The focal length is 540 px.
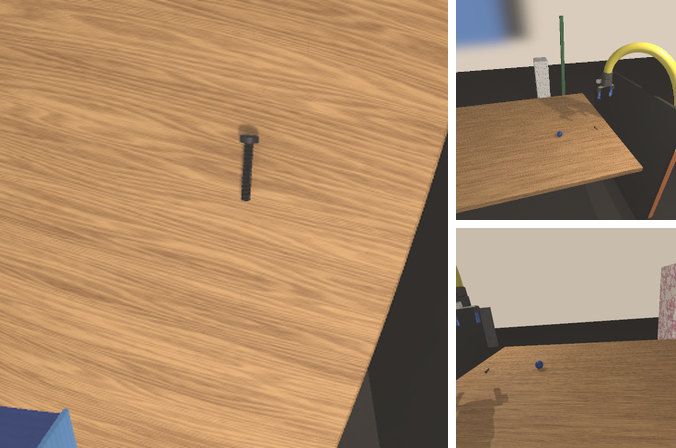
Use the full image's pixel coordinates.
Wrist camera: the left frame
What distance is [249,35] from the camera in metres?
0.30

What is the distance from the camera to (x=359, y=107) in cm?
30.1

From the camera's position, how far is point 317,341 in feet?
1.12

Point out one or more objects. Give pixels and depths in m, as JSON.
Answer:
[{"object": "bolt", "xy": [247, 164], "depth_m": 0.313}]

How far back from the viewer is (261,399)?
359mm

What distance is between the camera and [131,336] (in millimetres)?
363

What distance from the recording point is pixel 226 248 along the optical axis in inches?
13.22
